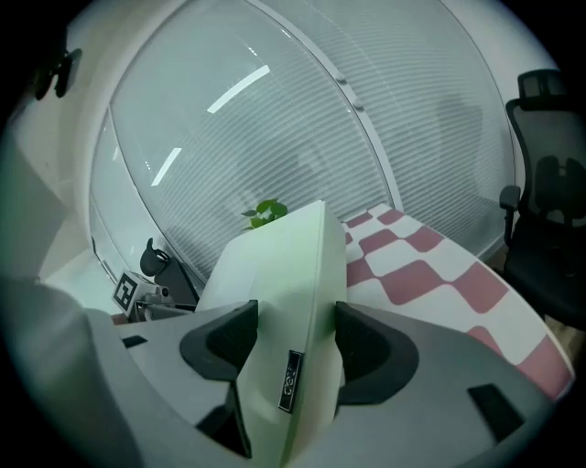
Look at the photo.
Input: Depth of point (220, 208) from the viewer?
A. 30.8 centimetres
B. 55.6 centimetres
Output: B
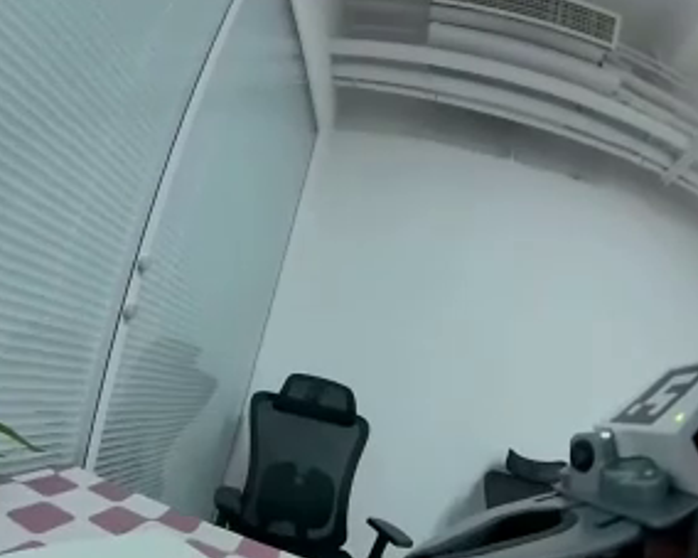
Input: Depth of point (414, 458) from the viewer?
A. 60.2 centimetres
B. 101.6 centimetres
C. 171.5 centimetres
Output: C
